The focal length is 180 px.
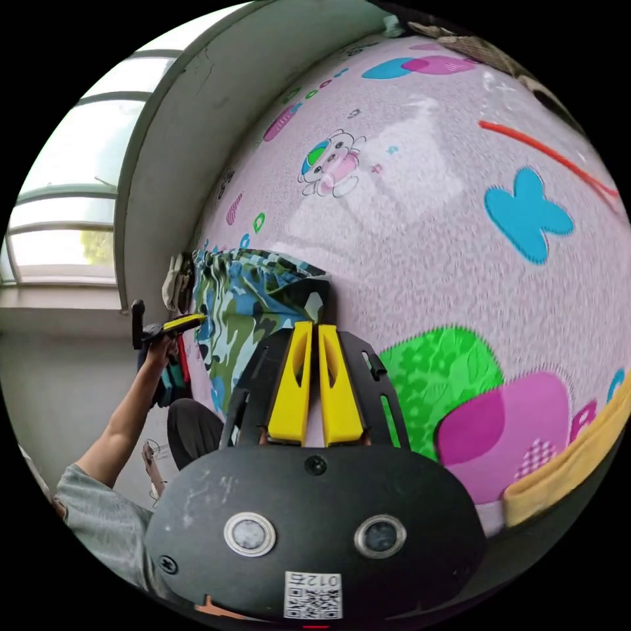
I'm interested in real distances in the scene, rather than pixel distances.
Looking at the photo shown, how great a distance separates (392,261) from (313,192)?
171 mm

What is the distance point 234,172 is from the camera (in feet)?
1.65

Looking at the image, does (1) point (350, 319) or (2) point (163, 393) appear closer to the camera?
(1) point (350, 319)

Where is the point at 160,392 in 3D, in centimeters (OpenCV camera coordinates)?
(-78.2, 35.7, 67.4)

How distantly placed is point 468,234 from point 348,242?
126 millimetres

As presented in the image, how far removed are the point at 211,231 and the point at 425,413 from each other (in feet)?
2.61

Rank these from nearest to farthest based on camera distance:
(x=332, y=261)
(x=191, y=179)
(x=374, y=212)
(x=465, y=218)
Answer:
(x=465, y=218), (x=374, y=212), (x=332, y=261), (x=191, y=179)

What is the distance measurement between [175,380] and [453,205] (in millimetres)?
1102

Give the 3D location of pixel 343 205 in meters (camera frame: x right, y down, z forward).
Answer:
(0.033, -0.143, 0.201)

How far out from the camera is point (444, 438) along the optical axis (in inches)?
4.82

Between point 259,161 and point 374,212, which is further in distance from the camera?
point 259,161

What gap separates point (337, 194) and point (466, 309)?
0.662ft

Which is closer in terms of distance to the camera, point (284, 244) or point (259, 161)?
point (284, 244)

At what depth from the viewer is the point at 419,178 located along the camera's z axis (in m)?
0.14

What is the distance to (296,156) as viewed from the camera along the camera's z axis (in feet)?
0.88

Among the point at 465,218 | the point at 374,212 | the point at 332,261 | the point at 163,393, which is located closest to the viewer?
the point at 465,218

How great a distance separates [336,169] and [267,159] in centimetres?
27.3

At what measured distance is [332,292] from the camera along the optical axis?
0.21 meters

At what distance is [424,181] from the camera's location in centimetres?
13.5

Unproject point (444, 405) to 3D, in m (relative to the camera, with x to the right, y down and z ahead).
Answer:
(0.111, 0.073, 0.128)

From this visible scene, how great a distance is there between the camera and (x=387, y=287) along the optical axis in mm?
168

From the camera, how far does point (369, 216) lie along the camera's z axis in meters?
0.18

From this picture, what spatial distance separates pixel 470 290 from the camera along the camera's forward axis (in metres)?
0.12
